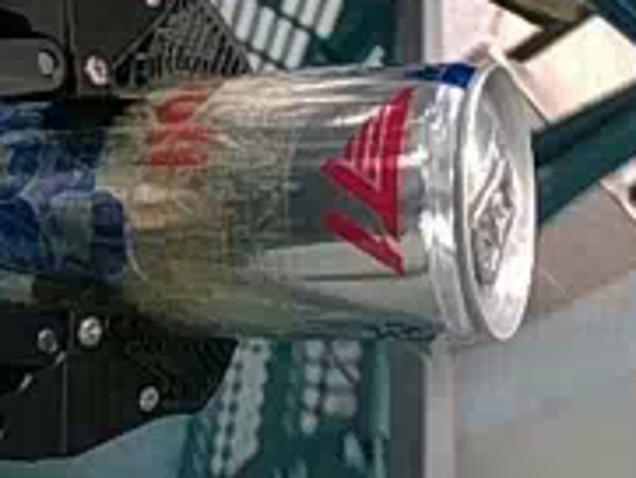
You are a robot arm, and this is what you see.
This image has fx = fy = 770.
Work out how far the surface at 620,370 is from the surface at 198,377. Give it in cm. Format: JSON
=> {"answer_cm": 10.6}
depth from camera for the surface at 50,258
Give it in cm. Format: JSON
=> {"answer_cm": 15.3}
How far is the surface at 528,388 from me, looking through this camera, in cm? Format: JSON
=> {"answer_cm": 21.8}
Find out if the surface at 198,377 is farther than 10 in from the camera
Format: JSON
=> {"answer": false}
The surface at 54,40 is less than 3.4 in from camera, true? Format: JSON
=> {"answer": false}
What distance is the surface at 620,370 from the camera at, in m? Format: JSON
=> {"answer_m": 0.193}
